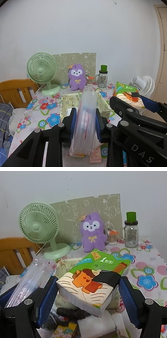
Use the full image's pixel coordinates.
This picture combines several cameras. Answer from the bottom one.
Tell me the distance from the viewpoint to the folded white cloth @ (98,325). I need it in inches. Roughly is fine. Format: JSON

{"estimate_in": 10}

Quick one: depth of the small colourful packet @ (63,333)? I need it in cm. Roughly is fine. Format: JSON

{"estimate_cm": 26}

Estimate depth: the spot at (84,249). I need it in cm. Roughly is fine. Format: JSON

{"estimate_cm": 66}

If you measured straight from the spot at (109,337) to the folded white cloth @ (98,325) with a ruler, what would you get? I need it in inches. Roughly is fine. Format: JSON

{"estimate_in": 2}

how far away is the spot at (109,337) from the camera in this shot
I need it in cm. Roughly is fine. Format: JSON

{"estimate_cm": 25}

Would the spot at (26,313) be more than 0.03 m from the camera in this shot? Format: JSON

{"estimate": true}

